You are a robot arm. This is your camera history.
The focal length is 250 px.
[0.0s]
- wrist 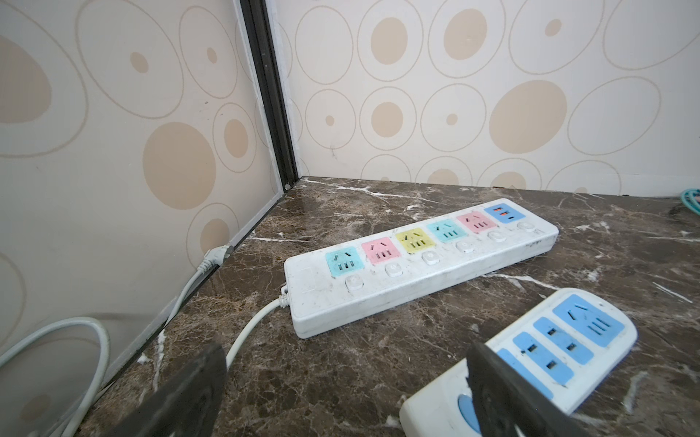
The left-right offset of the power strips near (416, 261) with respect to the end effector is 3 inches right.
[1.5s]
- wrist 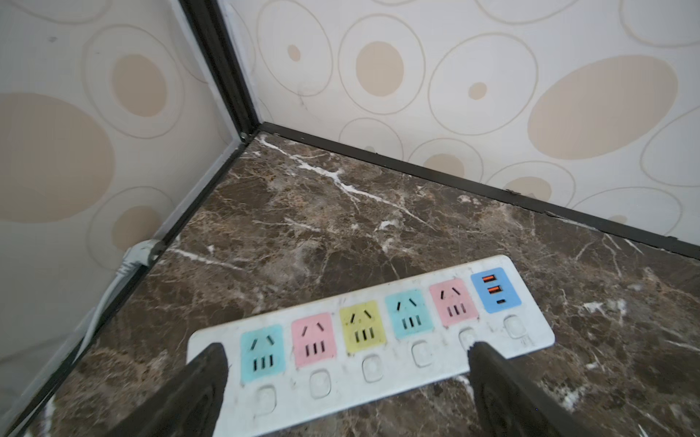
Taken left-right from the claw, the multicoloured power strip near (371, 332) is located 1 inch right.
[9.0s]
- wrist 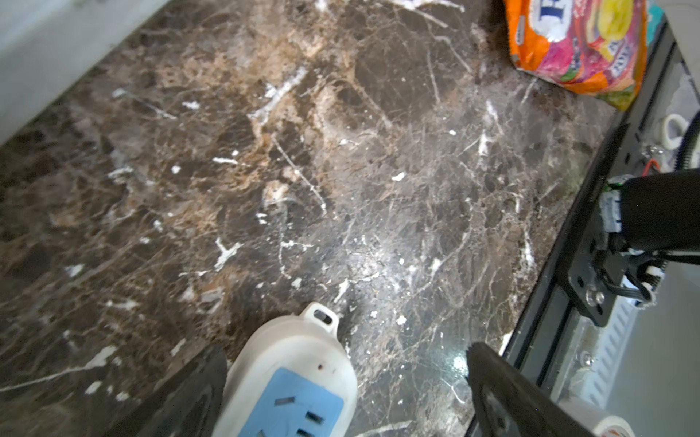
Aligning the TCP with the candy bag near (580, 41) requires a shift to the right.
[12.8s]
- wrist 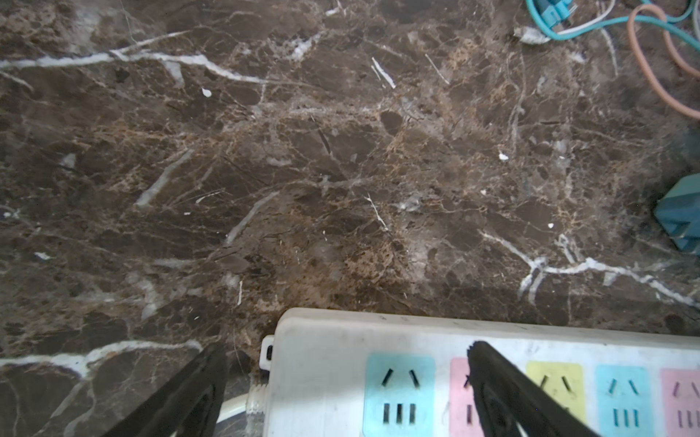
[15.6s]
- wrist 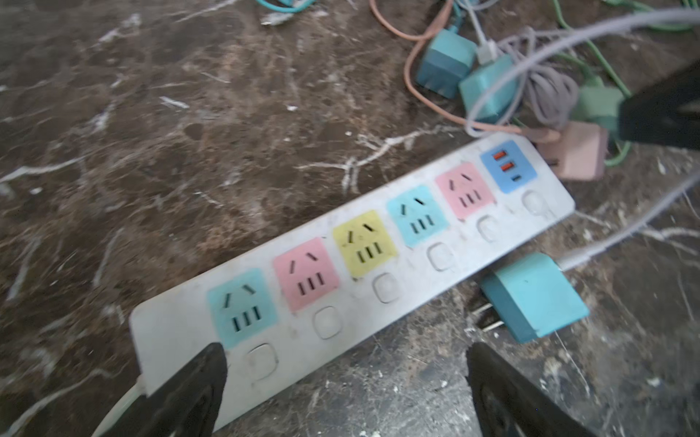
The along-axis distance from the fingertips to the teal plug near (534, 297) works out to 2 inches.
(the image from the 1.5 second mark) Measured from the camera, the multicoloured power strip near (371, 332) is 8 inches away.
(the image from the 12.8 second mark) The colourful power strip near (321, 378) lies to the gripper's left.
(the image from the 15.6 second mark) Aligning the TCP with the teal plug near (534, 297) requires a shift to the right.
